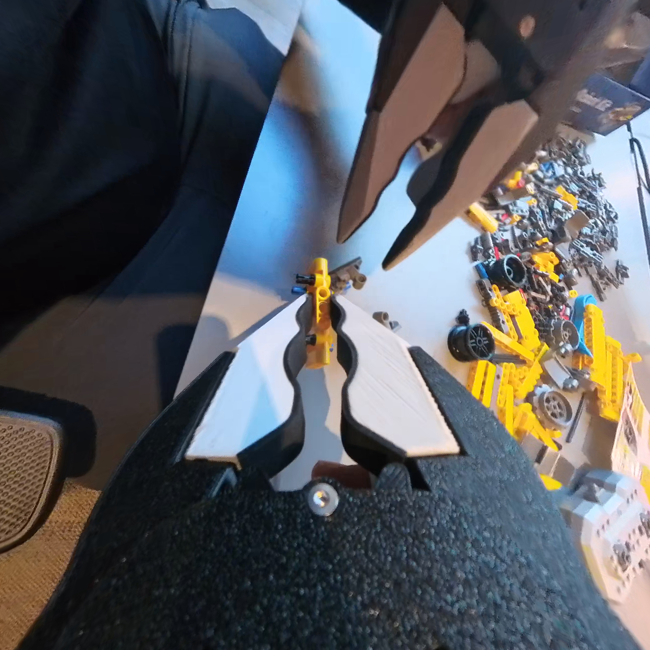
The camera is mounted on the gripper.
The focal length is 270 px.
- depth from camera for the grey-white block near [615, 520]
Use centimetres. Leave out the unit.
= 21.3
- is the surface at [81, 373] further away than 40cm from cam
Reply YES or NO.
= NO
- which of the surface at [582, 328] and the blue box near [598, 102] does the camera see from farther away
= blue box near [598, 102]
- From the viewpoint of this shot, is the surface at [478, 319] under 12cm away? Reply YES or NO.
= NO
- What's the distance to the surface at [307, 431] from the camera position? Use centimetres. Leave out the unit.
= 17.0
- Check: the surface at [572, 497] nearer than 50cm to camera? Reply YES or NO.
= YES
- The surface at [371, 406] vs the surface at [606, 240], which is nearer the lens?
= surface at [371, 406]
